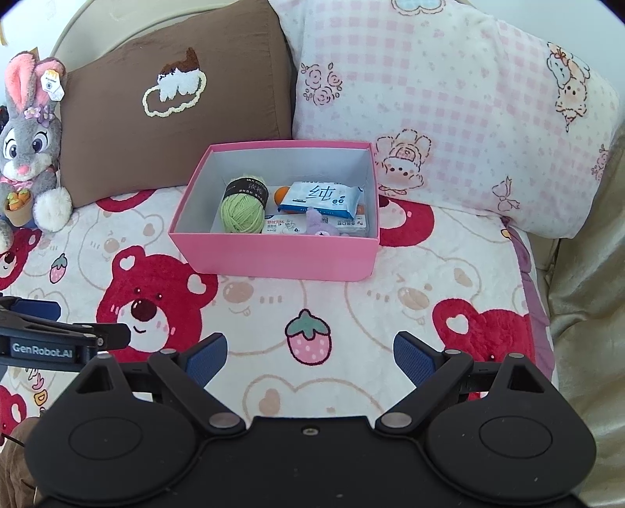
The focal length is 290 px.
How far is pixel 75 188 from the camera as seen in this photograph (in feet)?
1.749

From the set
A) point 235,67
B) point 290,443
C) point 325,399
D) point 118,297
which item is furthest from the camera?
point 118,297

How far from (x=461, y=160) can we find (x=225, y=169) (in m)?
0.430

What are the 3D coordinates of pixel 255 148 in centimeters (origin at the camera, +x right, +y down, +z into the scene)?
(-9.4, -21.3, 47.1)

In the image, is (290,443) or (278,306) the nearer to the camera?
(290,443)

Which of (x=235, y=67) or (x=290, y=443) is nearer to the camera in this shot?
(x=290, y=443)

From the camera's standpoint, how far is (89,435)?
42 mm

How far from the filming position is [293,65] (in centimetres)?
42.7

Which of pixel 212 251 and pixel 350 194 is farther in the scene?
pixel 350 194

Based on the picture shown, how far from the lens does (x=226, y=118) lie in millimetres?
440

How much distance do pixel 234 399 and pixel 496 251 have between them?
19.28 inches

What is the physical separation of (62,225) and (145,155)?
0.325 meters

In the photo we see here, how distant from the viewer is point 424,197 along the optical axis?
19.71 inches

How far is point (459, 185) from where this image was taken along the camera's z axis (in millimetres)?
457

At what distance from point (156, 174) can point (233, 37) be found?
0.323 meters

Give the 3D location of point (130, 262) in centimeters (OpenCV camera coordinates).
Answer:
(-34.0, -1.5, 47.8)

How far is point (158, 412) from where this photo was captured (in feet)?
0.182

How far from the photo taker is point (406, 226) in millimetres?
485

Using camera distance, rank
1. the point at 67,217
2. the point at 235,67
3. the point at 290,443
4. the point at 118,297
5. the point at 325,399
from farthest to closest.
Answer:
the point at 67,217, the point at 118,297, the point at 235,67, the point at 325,399, the point at 290,443

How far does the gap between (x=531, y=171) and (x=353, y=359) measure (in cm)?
45.0

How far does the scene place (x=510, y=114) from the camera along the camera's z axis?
13.08 inches

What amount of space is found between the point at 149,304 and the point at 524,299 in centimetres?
62.7

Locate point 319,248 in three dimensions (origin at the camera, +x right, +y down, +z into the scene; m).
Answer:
(0.013, -0.028, 0.369)
